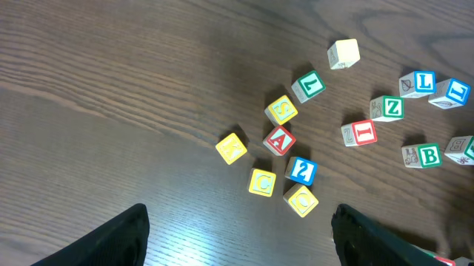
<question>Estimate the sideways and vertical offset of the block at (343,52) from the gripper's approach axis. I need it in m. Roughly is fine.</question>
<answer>In the end effector's frame, pointing the fingers straight at the block at (343,52) calls for a shift of 0.14 m to the right and 0.03 m up.</answer>
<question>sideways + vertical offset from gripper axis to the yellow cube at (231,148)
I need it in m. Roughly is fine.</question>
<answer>Move 0.01 m to the left and 0.08 m down.</answer>
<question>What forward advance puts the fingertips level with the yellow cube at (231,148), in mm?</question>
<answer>Approximately 195 mm.</answer>
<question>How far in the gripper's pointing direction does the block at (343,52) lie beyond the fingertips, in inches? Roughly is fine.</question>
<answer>11 in along the approach axis.</answer>
